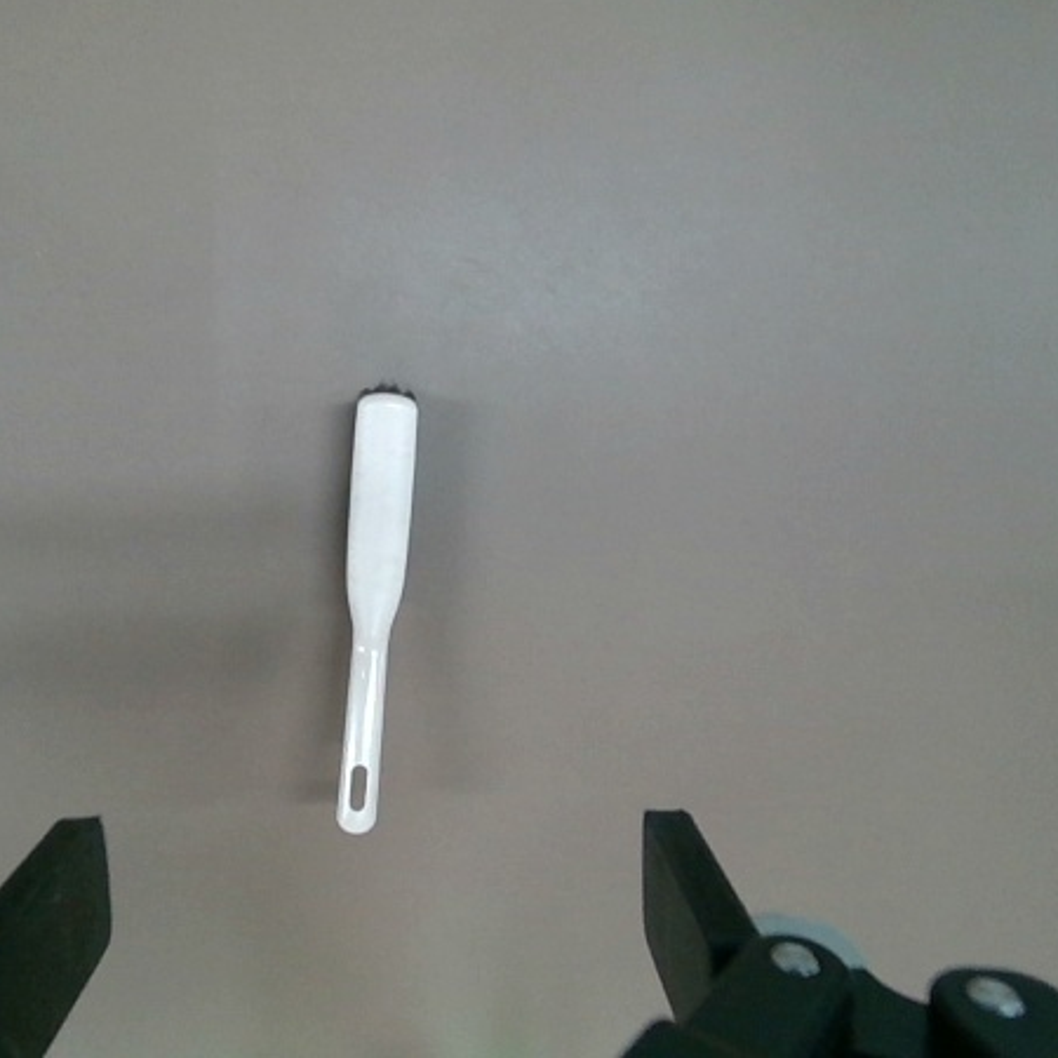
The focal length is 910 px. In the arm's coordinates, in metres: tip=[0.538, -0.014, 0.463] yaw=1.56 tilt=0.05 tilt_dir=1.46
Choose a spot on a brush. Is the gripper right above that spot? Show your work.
Brush: pixel (382, 520)
Where the gripper would land: (381, 512)
Error right in the image ≈ 0.000 m
Error up in the image ≈ -0.005 m
Image right, in the arm's axes = (cos(yaw), sin(yaw)) = (cos(1.56), sin(1.56)) = (0.011, 1.000)
Image up, in the arm's axes = (-sin(yaw), cos(yaw)) = (-1.000, 0.011)
Move = error right · image right + error up · image up = 0.000 · (0.011, 1.000) + (-0.005) · (-1.000, 0.011) = (0.005, 0.000) m
New position = tip + move = (0.538, -0.014) + (0.005, 0.000) = (0.543, -0.014) m
Distance to move = √(0.005² + 0.000²) = 0.005 m
Lined up (within 0.02 m)? 0.005 < 0.02, so yes
